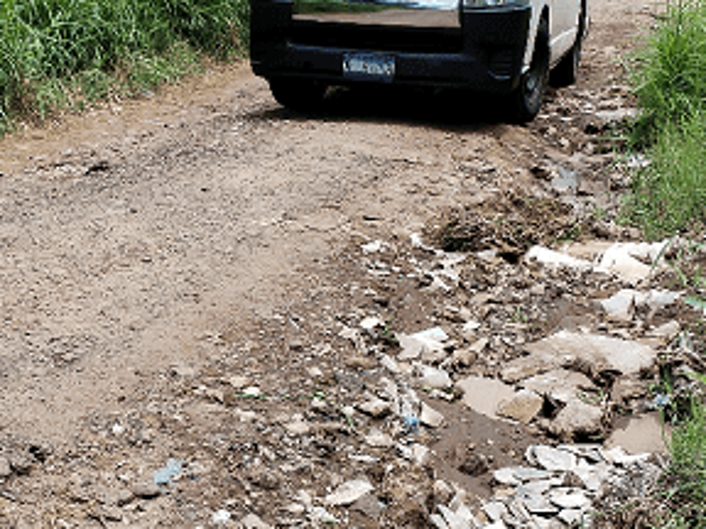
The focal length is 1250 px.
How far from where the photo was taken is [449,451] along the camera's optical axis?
4.22 metres

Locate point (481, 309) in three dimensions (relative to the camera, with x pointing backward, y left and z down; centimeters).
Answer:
(-545, -53, 19)

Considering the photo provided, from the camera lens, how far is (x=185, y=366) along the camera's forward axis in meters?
4.31

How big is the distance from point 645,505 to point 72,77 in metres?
5.97

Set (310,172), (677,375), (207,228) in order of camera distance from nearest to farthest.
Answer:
(677,375) < (207,228) < (310,172)

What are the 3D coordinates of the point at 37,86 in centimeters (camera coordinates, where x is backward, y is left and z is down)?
(-801, 207, -117)

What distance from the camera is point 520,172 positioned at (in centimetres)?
755

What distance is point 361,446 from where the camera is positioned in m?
4.07

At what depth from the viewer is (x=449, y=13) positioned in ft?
25.9

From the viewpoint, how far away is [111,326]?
4556 mm

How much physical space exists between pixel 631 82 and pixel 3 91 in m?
4.50

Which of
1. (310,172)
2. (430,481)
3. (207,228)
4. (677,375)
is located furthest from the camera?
(310,172)

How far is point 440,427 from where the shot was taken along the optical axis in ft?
14.3

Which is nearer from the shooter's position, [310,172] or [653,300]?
[653,300]

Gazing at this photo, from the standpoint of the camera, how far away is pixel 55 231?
5.67 meters

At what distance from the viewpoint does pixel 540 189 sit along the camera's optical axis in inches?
287

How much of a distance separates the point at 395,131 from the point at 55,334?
4.14m

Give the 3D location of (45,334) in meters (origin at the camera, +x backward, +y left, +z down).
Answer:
(-4.43, 1.11, 0.26)

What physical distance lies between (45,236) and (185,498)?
2.39m

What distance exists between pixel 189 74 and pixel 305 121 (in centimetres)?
197

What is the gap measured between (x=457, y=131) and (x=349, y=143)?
39.7 inches

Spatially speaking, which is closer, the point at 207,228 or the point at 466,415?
the point at 466,415

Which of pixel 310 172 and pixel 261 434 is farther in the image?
pixel 310 172
